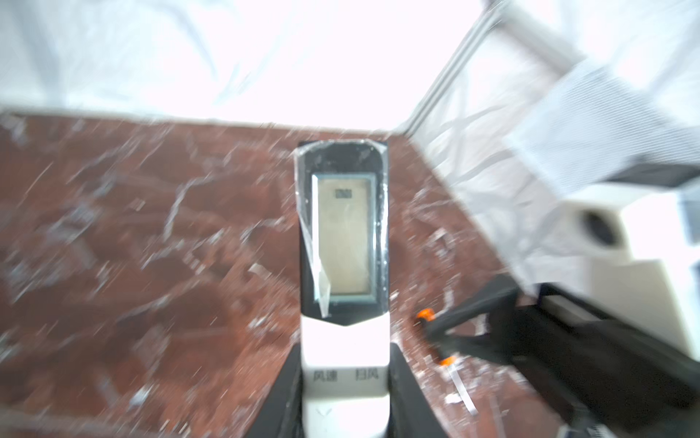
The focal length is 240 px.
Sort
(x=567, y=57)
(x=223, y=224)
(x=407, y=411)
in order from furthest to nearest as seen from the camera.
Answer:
1. (x=567, y=57)
2. (x=223, y=224)
3. (x=407, y=411)

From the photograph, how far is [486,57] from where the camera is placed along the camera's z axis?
65.9 cm

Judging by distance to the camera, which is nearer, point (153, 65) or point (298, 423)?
point (298, 423)

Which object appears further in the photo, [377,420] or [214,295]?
[214,295]

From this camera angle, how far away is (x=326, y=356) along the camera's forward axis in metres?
0.073

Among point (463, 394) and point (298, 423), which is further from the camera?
point (463, 394)

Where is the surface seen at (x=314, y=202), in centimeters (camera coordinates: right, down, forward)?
(-1.0, -0.4, 7.2)

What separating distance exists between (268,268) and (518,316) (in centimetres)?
28.8

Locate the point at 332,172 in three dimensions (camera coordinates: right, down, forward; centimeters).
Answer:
(-0.5, -1.3, 7.2)

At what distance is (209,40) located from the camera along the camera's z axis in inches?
15.39

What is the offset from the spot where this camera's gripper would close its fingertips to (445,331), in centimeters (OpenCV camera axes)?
(7.0, 2.6, 8.2)

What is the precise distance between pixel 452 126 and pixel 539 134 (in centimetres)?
23.8

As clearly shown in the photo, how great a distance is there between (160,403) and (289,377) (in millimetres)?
244

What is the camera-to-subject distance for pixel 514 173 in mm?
655

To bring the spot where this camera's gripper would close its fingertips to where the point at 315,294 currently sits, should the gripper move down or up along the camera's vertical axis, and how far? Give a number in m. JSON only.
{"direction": "up", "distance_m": 0.030}

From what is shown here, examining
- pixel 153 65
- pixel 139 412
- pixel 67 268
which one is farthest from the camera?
pixel 153 65

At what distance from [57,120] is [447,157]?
83.6cm

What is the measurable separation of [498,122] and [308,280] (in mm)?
770

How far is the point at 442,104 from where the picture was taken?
76.8 cm

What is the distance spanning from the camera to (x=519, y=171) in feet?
2.119

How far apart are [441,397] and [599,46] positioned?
27.82 inches

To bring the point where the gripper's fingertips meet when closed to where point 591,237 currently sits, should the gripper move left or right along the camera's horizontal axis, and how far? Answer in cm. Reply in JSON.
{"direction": "right", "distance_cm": 12.6}

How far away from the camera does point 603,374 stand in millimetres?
134

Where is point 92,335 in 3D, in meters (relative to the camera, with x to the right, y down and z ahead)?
(-0.240, 0.102, 0.229)

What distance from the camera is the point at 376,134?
71.0 cm

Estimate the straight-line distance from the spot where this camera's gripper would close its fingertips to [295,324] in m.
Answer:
0.247

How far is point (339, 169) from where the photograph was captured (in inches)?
2.83
